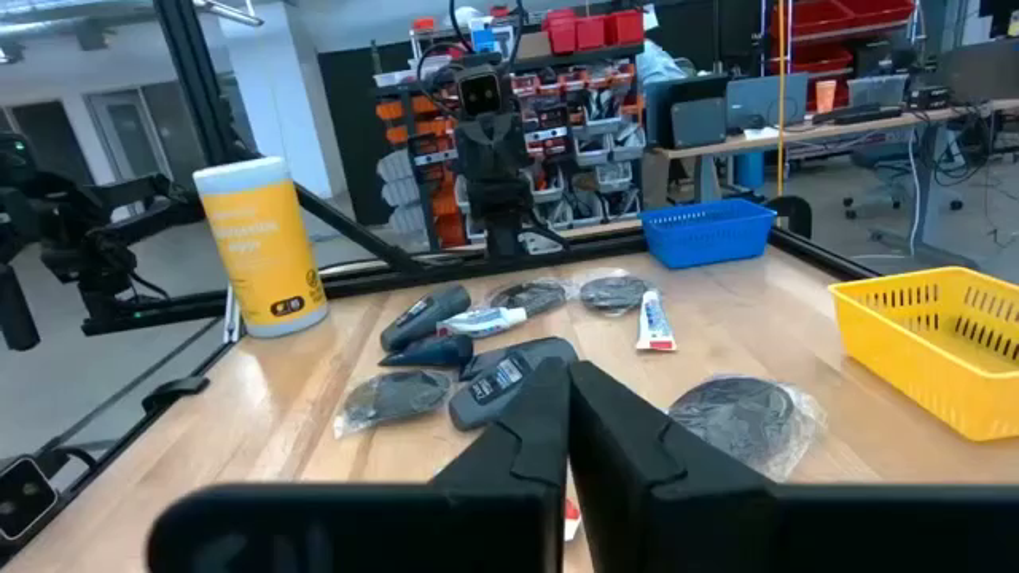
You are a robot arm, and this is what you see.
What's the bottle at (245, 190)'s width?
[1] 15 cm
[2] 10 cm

2

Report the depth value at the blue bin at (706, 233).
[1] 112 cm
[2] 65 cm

2

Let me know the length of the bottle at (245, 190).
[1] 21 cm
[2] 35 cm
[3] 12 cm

1

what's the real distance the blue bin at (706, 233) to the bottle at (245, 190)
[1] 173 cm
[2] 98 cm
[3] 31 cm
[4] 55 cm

4

